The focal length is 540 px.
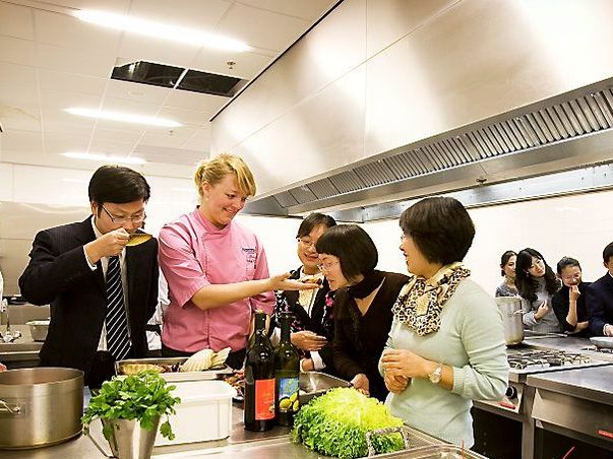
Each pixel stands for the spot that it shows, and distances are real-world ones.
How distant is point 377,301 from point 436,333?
0.62 metres

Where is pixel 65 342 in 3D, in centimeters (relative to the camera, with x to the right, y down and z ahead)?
(-91, 43, 208)

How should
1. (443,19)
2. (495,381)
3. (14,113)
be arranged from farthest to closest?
(14,113), (443,19), (495,381)

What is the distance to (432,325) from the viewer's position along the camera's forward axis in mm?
1772

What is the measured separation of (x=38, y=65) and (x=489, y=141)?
13.9 feet

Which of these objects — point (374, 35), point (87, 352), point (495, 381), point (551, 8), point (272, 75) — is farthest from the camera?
point (272, 75)

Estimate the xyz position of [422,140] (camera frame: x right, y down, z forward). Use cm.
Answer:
(70, -53, 328)

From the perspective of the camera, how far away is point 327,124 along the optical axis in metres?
4.31

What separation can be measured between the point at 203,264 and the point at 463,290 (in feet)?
3.70

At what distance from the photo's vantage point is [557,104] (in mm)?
2511

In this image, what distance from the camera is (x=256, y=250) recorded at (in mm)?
2540

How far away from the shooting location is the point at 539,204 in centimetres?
537

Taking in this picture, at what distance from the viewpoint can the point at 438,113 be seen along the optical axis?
3.15 metres

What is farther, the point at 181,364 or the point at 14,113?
the point at 14,113

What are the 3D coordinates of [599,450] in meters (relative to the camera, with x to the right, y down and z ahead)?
(1.72, 1.30, 3.06)

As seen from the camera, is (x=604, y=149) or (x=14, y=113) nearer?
(x=604, y=149)

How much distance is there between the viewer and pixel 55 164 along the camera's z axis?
32.0 feet

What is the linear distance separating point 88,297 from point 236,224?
2.37ft

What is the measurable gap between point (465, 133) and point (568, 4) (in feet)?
2.74

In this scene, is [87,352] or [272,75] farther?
[272,75]

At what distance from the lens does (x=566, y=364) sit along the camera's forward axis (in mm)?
2967

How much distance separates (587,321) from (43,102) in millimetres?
6061

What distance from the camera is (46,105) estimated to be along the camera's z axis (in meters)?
6.43
